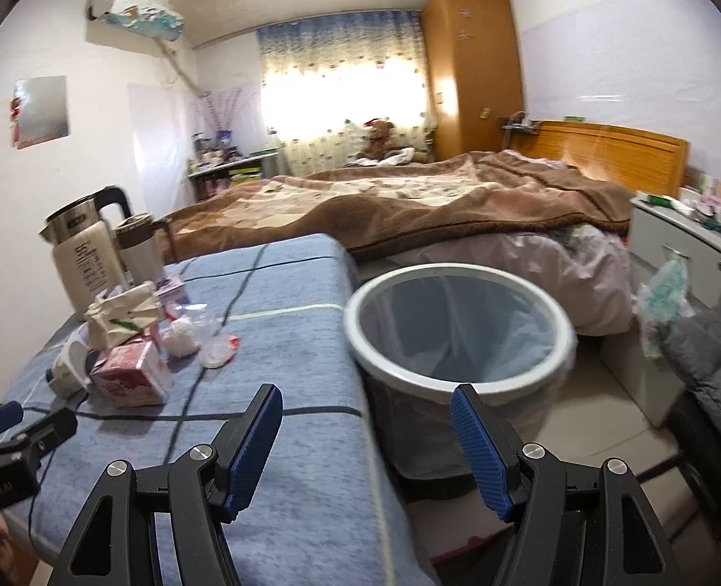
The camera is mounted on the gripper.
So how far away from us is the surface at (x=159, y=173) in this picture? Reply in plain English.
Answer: Measured from the camera, the surface at (x=159, y=173) is 1.85 metres away.
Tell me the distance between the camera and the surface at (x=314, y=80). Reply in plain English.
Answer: In this image, the depth of the surface at (x=314, y=80) is roughly 2.33 metres.
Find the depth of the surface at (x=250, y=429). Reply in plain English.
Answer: The surface at (x=250, y=429) lies at roughly 0.08 metres from the camera.
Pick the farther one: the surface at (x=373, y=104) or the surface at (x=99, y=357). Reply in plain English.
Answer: From the camera's viewpoint, the farther of the surface at (x=373, y=104) and the surface at (x=99, y=357) is the surface at (x=373, y=104).
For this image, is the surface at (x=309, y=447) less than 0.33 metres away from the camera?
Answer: Yes.
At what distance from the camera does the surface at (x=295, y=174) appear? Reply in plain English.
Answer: The distance between the lens and the surface at (x=295, y=174) is 2.67 metres.
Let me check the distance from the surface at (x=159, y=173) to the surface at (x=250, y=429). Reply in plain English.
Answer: The surface at (x=159, y=173) and the surface at (x=250, y=429) sit about 2.48 metres from each other.
